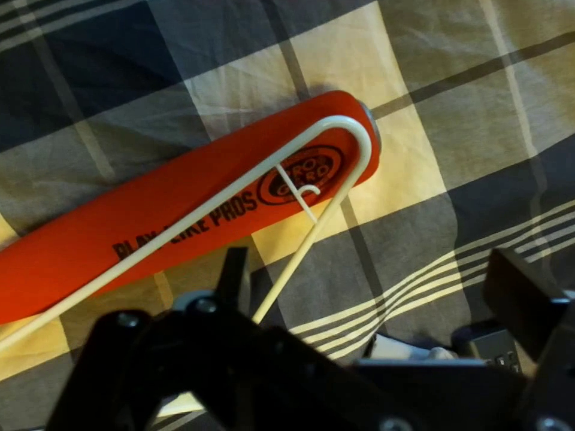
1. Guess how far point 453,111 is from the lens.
347 mm.
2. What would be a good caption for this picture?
A robot gripper hovers over a white hanger lying across a red bat on plaid fabric.
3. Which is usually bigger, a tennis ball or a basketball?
A basketball is much bigger than a tennis ball.
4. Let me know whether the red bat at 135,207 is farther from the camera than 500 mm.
No.
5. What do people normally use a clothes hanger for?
It is used to hang up clothes so they stay neat and free of wrinkles.
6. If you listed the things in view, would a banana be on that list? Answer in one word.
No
